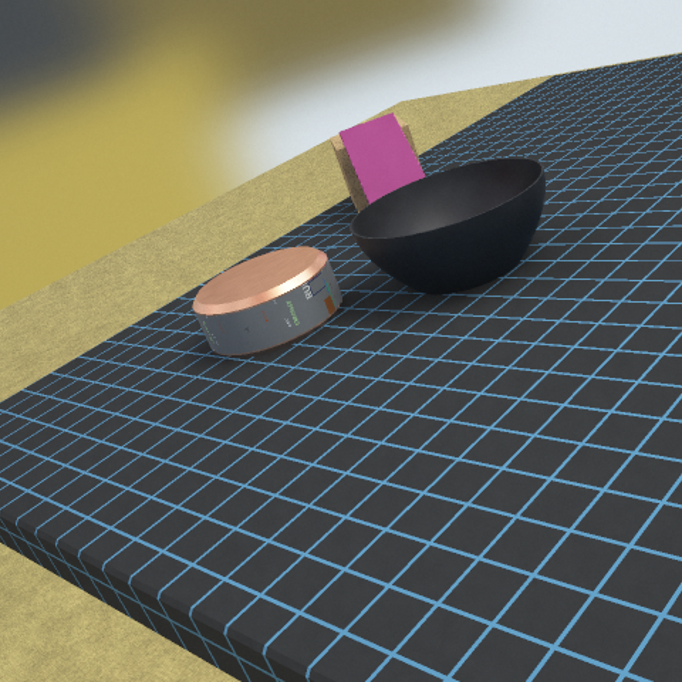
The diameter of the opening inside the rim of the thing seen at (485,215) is 0.114 metres.
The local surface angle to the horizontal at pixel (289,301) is 90 degrees.
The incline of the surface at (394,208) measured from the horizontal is 76 degrees.
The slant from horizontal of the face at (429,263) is 65 degrees.
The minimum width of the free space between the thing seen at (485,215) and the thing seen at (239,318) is 0.022 metres.
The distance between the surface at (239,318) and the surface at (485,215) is 0.149 metres.
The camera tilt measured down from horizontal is 22 degrees.
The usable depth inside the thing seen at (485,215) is 0.039 metres.
